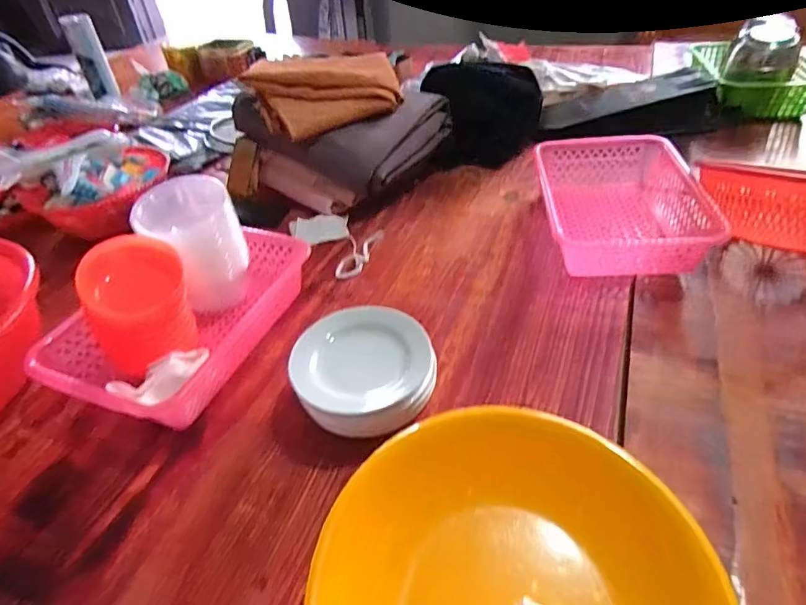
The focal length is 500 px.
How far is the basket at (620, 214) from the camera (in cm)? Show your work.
Edges: (546, 213), (723, 213)
True span ≈ 26.8 cm
Span in pixels = 723 - 546 = 177 px
Depth = focal length × true span / span in pixels = 500 × 26.8 / 177 = 75.7 cm
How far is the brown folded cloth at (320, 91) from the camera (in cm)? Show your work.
Edges: (257, 102), (401, 87)
True span ≈ 24.8 cm
Span in pixels = √((401 - 257)² + (102 - 87)²) = 145 px
Depth = focal length × true span / span in pixels = 500 × 24.8 / 145 = 85.5 cm
